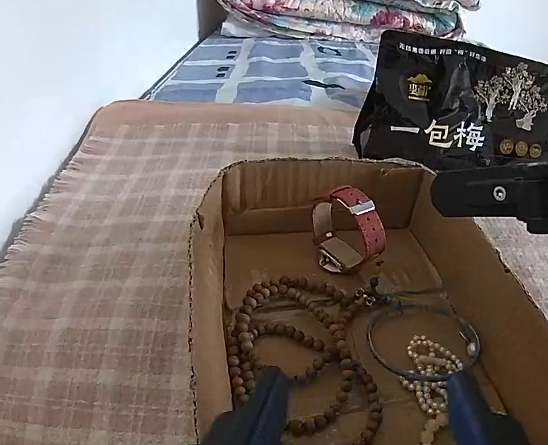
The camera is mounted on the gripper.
From where this photo was taken, how far away is the spot at pixel (216, 15)? No need to be exact.
Answer:
117 centimetres
Is the spot at pixel (239, 375) or the spot at pixel (94, 248) the nearer one?
Answer:
the spot at pixel (239, 375)
How far does the camera sit from the spot at pixel (510, 82)? No need to be exact.
Answer:
37 centimetres
Of the spot at pixel (524, 108) and the spot at pixel (89, 371), which sits deeper in the scene?
Answer:
the spot at pixel (524, 108)
